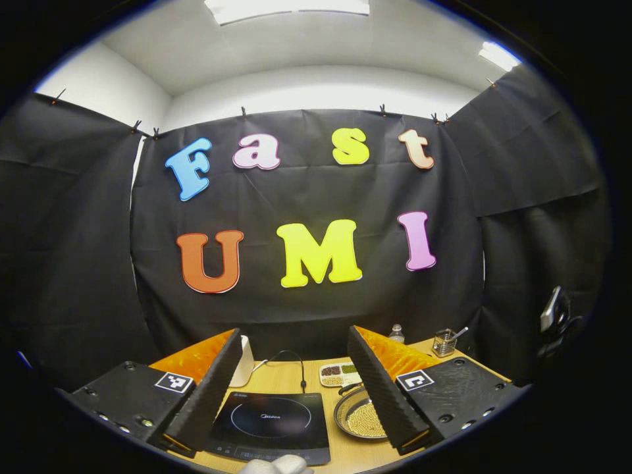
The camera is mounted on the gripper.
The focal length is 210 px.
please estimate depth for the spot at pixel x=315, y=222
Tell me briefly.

85 cm.

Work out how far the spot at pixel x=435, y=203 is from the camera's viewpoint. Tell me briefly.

About 89 cm from the camera.

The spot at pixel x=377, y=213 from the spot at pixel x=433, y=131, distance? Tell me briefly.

72 cm

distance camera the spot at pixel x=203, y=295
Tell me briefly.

Estimated at 76 cm.

